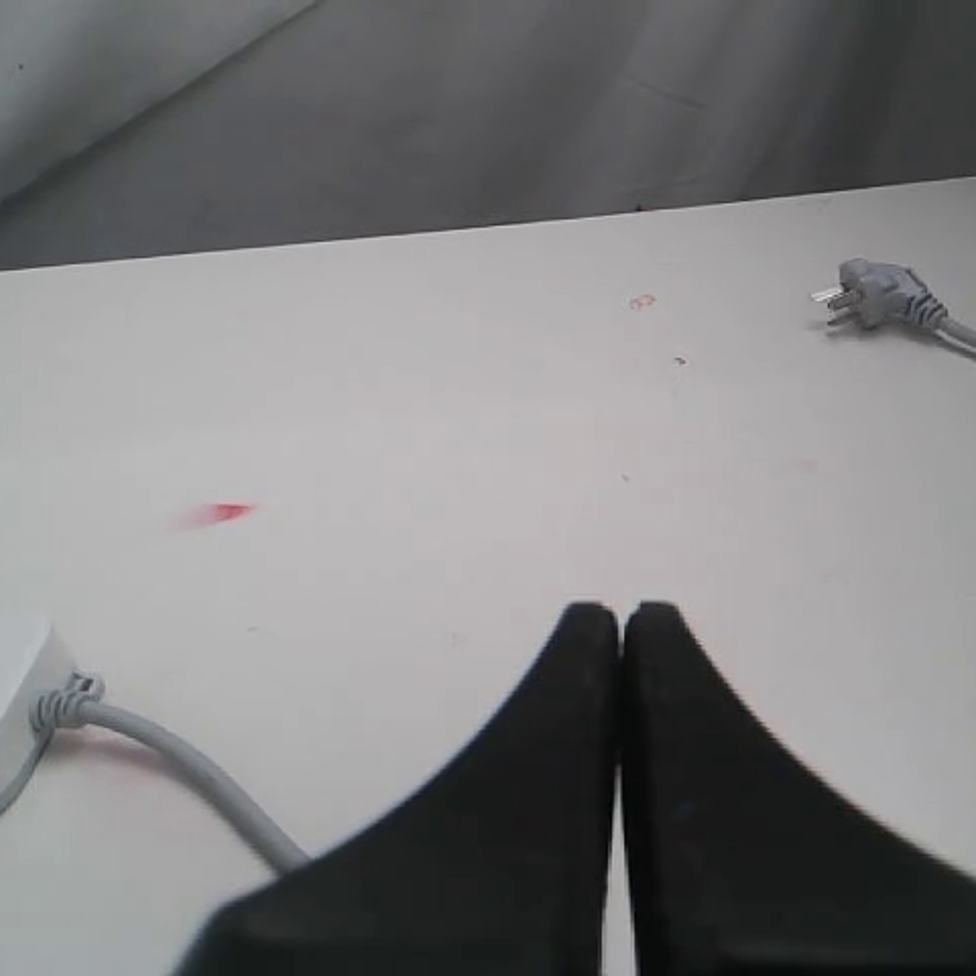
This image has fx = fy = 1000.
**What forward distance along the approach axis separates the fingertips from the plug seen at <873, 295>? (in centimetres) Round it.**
Something like 40 centimeters.

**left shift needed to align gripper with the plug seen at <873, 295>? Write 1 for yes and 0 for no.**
0

